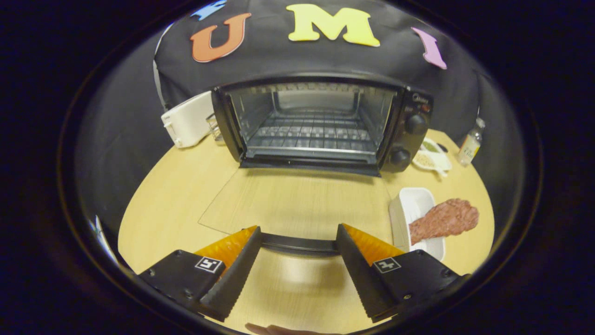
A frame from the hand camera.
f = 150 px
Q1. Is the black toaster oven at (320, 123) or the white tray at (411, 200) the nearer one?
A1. the white tray

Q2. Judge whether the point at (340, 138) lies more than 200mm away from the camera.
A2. yep

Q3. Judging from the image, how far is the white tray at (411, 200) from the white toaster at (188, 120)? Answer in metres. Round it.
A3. approx. 0.61m

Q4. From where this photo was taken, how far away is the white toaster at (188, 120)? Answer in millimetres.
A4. approx. 343mm

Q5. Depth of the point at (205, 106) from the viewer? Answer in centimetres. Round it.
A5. approx. 40cm

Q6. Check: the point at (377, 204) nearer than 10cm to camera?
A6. nope

